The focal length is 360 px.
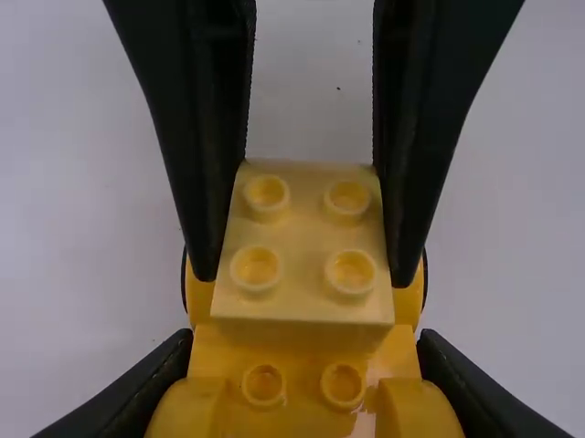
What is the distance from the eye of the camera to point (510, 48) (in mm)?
176

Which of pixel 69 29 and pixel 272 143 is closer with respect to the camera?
pixel 272 143

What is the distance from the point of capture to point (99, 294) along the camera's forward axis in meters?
0.107

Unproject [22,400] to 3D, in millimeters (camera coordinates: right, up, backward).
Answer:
(-72, -46, -92)

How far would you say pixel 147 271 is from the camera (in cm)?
11.1

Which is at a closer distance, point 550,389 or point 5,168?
point 550,389

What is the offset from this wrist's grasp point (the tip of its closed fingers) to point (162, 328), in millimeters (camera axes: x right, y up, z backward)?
(-40, 4, -8)

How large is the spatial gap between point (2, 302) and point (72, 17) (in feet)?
0.507

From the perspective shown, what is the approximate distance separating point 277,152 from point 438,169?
8.4cm

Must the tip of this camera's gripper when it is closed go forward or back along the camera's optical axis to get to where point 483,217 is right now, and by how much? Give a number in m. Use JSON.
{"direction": "forward", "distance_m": 0.029}

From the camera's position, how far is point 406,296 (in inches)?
3.24

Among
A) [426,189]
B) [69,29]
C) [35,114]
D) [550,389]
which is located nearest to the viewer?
[426,189]

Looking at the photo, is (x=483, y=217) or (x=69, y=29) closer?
(x=483, y=217)

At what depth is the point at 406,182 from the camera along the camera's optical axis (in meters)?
0.064

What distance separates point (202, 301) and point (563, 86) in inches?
7.19

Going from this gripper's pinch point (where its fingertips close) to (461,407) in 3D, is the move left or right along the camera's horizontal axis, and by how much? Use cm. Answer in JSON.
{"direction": "right", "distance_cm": 3.0}

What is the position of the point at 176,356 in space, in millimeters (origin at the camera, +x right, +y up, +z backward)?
(-28, -30, -81)

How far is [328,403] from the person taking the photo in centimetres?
7.1

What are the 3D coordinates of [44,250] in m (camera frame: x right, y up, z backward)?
(-0.083, -0.009, -0.114)

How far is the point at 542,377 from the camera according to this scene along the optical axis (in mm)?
97

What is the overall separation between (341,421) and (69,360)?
3.01 inches

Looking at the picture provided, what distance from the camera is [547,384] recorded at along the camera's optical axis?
9.6 centimetres

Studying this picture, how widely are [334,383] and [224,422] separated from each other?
2.3cm

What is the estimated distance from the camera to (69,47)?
0.558ft

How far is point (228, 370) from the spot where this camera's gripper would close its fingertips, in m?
0.025

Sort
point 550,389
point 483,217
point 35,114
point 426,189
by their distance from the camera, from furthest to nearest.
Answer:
point 35,114, point 483,217, point 550,389, point 426,189

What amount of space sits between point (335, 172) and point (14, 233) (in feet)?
0.362
